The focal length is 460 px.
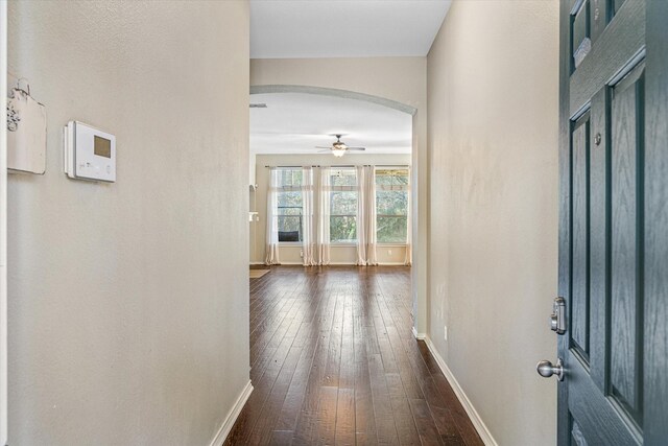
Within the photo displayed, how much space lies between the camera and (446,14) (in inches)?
139

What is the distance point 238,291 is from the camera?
9.40ft

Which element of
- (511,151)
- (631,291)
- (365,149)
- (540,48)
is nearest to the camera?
(631,291)

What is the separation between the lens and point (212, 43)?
2.27m

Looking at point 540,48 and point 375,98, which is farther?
point 375,98

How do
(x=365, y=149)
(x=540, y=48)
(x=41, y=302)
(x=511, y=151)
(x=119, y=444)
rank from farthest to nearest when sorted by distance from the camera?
(x=365, y=149) > (x=511, y=151) > (x=540, y=48) > (x=119, y=444) > (x=41, y=302)

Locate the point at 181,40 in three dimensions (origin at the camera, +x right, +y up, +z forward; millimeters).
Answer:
(-617, 737, 1838)

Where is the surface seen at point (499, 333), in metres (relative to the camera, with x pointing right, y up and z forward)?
(0.84, -0.56, 2.30)

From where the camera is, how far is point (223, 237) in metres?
2.52

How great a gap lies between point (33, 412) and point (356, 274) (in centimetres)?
906

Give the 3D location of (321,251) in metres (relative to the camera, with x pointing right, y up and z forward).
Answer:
(-0.30, -0.71, 11.55)

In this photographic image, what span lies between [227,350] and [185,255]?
89 centimetres

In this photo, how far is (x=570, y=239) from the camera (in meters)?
1.19

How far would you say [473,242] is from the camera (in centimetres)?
283

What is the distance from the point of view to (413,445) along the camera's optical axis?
97.2 inches

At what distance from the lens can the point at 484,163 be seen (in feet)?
8.42

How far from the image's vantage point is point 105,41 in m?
1.25

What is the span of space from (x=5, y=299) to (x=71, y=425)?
52 cm

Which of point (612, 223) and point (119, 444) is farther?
point (119, 444)

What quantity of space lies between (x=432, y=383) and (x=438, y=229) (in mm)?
1293

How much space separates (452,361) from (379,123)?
499cm

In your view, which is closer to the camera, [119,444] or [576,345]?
[576,345]

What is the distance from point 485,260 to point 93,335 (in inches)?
79.0
